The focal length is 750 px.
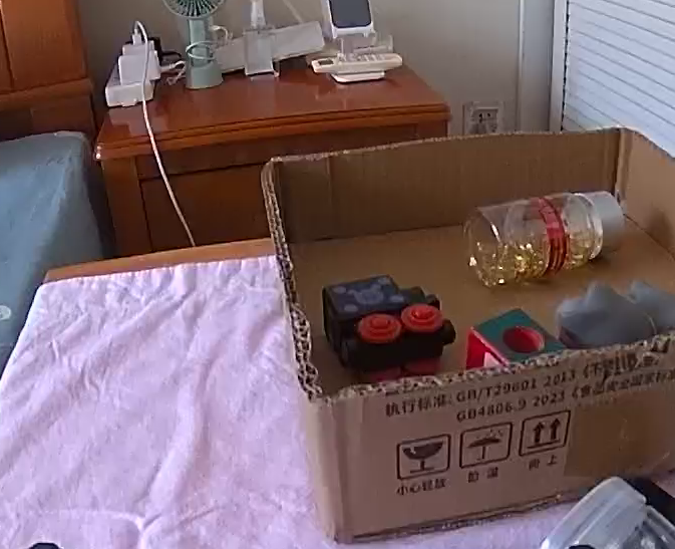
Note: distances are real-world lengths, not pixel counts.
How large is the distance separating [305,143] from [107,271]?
0.537 metres

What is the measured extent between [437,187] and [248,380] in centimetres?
19.1

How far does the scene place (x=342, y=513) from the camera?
27.4 centimetres

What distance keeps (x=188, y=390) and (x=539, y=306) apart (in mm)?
197

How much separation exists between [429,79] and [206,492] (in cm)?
120.8

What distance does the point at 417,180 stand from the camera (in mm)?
485

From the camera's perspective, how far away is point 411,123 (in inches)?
39.63

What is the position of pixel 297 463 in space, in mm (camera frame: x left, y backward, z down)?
(18, -330, 85)

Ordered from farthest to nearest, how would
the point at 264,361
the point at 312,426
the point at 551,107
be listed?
the point at 551,107 → the point at 264,361 → the point at 312,426

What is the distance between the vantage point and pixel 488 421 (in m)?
0.264

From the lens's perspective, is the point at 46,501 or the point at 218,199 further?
the point at 218,199

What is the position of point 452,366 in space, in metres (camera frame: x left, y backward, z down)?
(-0.057, -0.364, 0.045)

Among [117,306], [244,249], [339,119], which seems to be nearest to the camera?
[117,306]

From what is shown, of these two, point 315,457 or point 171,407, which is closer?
point 315,457

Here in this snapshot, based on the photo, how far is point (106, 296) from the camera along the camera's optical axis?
47.2 centimetres

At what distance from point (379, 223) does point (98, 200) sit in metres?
0.631

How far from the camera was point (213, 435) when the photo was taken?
350mm

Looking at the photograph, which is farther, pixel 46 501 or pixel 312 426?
pixel 46 501

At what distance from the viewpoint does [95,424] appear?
0.361 metres

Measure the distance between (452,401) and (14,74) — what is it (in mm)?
1024

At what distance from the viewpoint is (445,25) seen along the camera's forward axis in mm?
1357

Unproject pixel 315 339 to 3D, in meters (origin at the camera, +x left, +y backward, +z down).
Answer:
(0.011, -0.385, 0.033)

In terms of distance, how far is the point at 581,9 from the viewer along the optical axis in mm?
1248
